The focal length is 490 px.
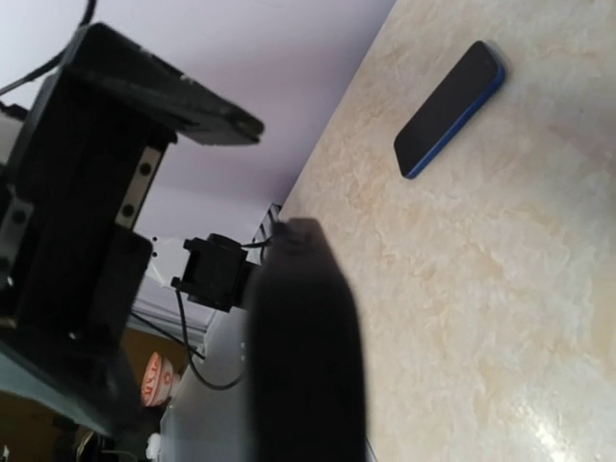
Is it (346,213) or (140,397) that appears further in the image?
(346,213)

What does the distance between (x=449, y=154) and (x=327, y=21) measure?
362 mm

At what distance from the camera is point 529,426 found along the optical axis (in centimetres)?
27.6

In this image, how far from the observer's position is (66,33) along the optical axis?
0.630 m

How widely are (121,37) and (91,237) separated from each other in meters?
0.083

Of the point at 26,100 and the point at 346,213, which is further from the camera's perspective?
the point at 26,100

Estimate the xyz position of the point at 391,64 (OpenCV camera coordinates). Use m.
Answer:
(0.115, -0.218, 0.620)

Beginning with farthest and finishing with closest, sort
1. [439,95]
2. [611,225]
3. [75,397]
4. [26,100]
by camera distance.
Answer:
[26,100], [439,95], [611,225], [75,397]

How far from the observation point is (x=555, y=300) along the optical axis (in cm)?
29.4

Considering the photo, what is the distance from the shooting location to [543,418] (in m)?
0.271

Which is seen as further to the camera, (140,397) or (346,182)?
(346,182)

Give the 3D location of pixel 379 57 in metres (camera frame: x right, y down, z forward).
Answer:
(0.107, -0.243, 0.660)

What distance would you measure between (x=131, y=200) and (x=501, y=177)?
289 mm

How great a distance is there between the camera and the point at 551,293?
299mm

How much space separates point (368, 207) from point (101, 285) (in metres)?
0.389

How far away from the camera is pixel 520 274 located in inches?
12.87

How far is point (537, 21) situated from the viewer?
0.390 meters

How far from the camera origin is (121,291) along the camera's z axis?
20.3 centimetres

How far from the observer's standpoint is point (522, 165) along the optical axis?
360mm

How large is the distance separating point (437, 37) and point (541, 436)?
442mm

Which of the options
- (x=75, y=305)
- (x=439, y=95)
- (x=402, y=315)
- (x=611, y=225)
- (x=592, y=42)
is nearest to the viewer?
(x=75, y=305)

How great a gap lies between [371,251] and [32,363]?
40.2 cm

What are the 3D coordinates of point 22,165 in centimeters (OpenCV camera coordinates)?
(-10.1, -2.4, 16.1)
